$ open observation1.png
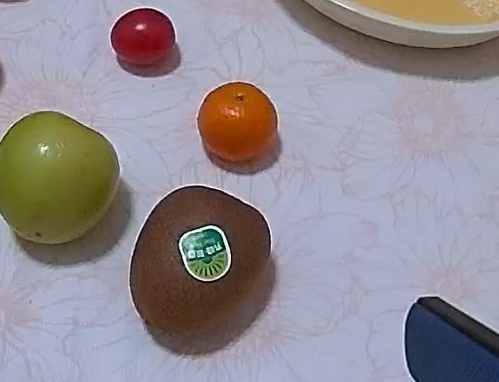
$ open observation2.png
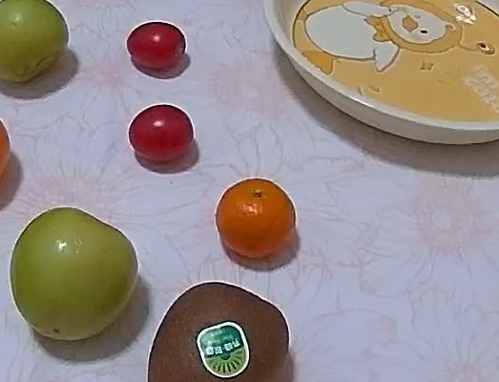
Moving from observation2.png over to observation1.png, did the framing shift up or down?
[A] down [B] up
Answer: [A]
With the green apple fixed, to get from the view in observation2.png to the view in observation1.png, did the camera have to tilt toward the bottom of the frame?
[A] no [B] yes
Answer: [B]
